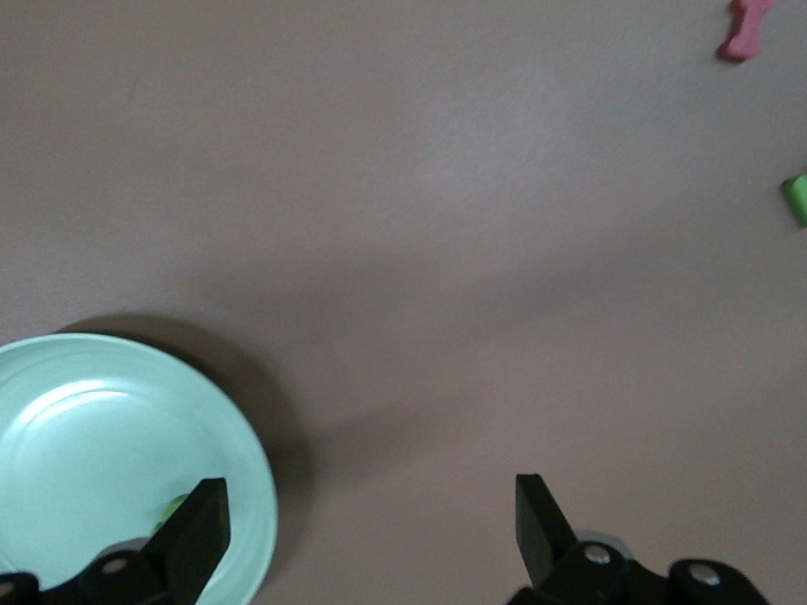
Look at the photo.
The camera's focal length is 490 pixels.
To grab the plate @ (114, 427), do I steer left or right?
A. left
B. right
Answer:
A
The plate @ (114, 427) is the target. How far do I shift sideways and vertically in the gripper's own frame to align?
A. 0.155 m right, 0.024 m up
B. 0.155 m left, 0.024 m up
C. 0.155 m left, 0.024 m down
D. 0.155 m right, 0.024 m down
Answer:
C
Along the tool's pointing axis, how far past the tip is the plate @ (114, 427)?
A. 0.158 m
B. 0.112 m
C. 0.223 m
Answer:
B
